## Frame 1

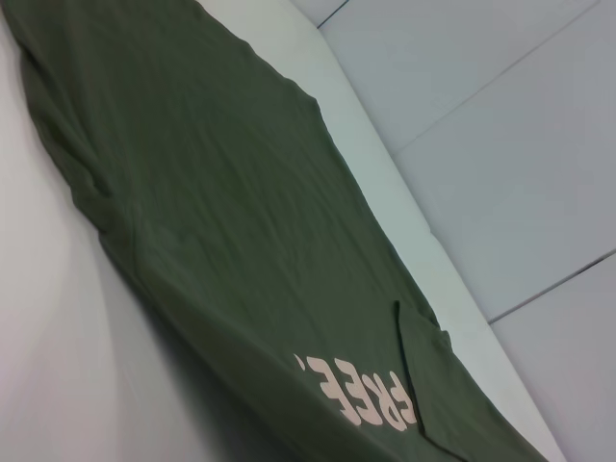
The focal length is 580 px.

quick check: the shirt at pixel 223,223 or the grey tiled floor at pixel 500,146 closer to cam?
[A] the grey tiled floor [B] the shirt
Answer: B
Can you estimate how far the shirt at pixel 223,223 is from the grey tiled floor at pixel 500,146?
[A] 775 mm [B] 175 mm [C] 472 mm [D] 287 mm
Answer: A
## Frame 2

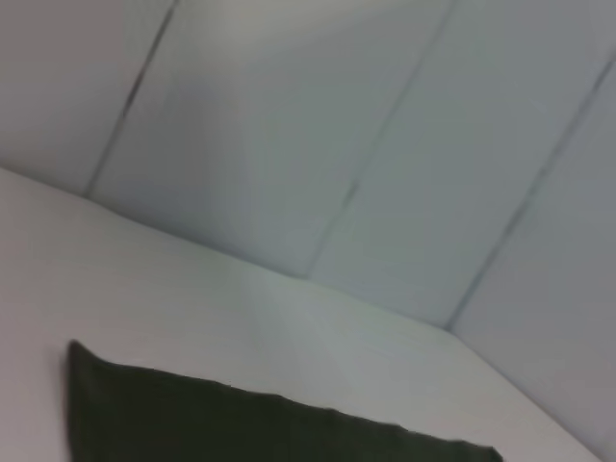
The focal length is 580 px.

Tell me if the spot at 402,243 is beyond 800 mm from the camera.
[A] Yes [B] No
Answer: A
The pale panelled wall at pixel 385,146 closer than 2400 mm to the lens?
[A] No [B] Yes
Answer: B
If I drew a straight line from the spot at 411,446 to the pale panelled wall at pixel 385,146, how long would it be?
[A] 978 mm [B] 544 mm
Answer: B
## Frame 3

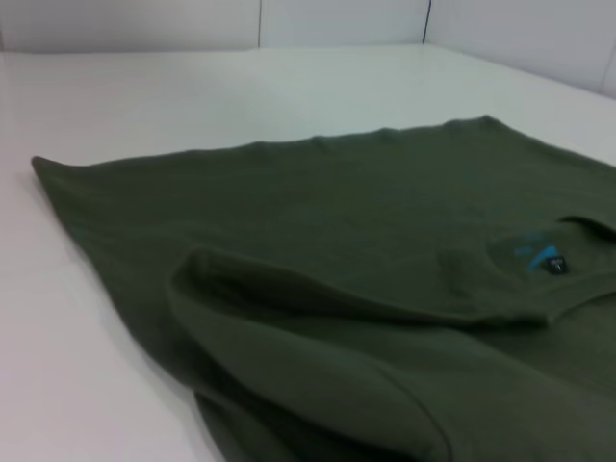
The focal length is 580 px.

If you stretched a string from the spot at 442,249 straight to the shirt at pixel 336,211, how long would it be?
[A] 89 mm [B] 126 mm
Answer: A
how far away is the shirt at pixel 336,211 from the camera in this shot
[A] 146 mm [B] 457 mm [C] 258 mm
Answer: B
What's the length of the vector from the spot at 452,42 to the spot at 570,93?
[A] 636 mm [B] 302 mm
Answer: B
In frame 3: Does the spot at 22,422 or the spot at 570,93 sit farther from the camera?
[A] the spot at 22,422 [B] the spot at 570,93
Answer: B
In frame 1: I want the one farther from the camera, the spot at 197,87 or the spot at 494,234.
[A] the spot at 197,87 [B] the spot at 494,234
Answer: B
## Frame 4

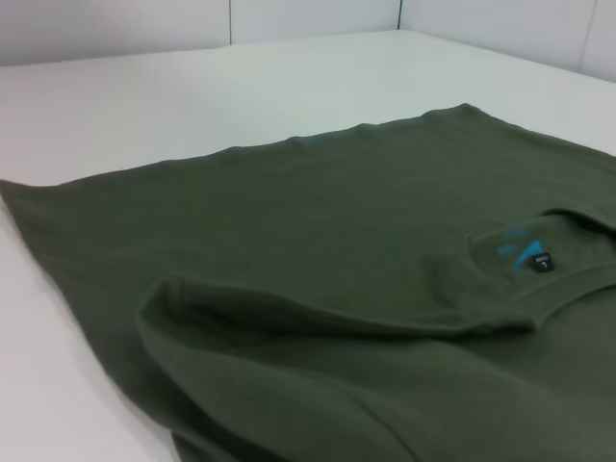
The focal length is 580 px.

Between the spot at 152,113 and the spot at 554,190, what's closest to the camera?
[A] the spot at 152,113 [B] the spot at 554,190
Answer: B
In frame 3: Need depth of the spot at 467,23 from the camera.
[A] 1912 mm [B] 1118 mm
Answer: B
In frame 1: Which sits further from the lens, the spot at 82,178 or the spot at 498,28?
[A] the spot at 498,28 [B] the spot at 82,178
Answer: A
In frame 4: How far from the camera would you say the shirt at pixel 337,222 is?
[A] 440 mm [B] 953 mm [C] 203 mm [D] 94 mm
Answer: A
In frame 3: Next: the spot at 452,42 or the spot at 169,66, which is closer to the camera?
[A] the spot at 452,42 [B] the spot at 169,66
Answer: B
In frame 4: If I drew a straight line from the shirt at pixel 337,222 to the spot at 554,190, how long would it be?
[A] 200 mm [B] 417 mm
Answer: A
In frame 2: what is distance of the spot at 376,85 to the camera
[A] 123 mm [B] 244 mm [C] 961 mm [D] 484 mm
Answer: C
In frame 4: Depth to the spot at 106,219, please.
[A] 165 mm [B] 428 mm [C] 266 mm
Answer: B
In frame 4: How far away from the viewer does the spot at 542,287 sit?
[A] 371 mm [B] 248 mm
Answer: A
